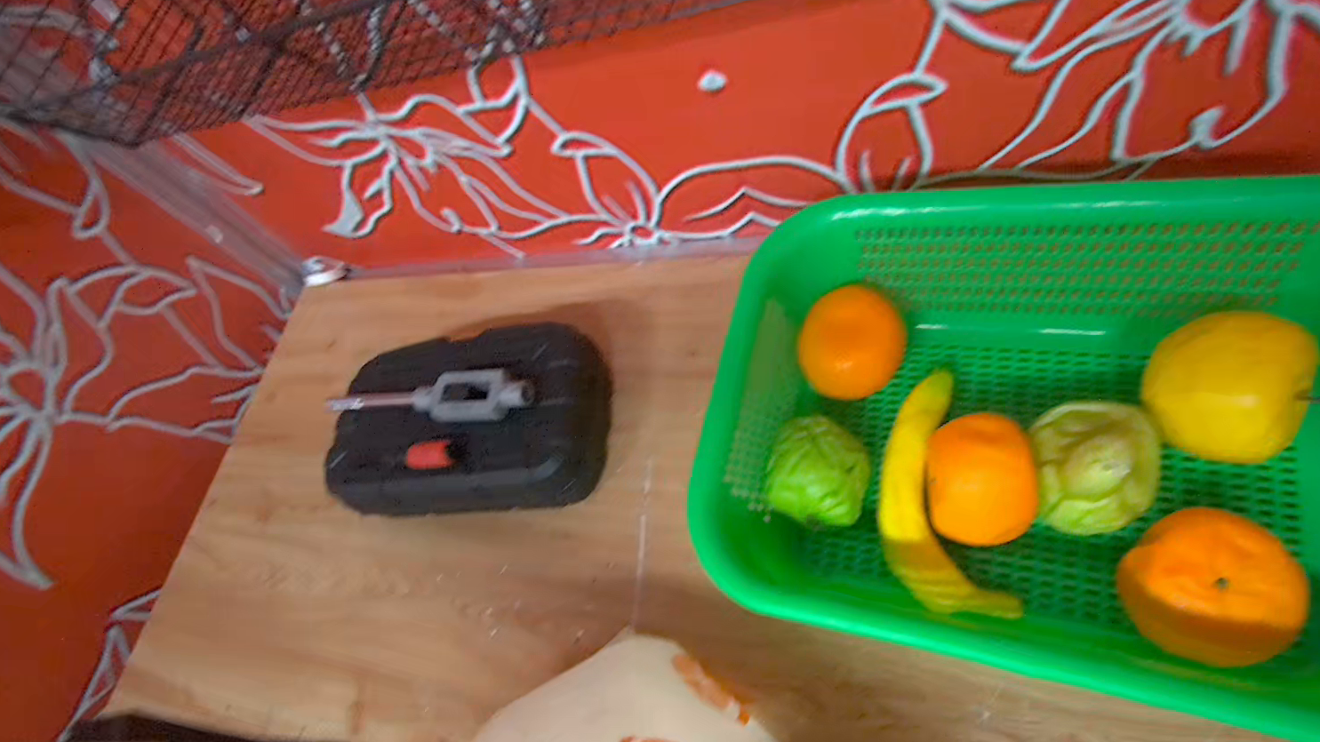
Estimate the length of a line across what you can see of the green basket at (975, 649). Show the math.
True span ≈ 26.8 cm
Edges: (1113, 696), (1235, 180)
Apparent span = √((1235 − 1113)² + (696 − 180)²) = 530 px
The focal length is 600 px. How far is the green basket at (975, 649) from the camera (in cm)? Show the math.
Depth = focal length × true span / apparent span = 600 × 26.8 / 530 = 30.3 cm
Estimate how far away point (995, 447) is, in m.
0.33
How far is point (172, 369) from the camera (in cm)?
67.5
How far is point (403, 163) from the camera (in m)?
0.58
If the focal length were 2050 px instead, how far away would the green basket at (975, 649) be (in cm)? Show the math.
Depth = focal length × true span / apparent span = 2050 × 26.8 / 530 = 103.7 cm
